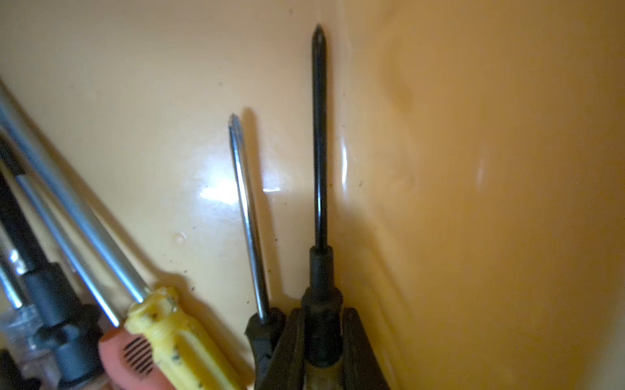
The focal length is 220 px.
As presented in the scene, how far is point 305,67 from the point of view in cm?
7.4

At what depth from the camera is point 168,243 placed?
89mm

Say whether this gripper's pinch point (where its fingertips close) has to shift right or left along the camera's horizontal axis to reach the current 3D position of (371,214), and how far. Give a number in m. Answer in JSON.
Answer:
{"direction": "right", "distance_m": 0.022}

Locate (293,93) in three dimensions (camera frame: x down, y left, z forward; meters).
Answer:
(-0.033, 0.008, 0.076)

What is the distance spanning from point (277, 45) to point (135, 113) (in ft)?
0.182

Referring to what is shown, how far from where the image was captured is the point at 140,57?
0.074 metres

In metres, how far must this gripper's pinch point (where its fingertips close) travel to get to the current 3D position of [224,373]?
0.046

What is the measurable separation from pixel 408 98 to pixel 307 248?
0.066m

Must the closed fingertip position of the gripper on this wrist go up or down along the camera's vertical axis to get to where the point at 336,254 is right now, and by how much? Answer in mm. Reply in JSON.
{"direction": "up", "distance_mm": 27}

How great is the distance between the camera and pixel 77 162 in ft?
0.266

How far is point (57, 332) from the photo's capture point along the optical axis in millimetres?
81

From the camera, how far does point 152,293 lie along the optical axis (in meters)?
0.090

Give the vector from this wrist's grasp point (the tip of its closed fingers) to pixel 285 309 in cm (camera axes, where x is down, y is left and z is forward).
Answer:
(-0.4, 1.4, 0.2)

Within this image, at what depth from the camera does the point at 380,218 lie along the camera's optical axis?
89 millimetres

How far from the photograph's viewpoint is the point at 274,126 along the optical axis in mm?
79

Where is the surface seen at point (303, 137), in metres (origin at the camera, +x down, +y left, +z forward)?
(-0.020, 0.004, 0.080)

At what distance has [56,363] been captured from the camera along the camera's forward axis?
0.082m

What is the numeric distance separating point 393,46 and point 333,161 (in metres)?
0.041

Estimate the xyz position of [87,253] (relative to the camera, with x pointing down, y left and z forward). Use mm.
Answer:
(21, 91, 87)

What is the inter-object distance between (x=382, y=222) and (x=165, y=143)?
87 mm

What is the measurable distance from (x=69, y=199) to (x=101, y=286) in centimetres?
3.5

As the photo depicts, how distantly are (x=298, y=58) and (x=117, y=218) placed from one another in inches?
3.51
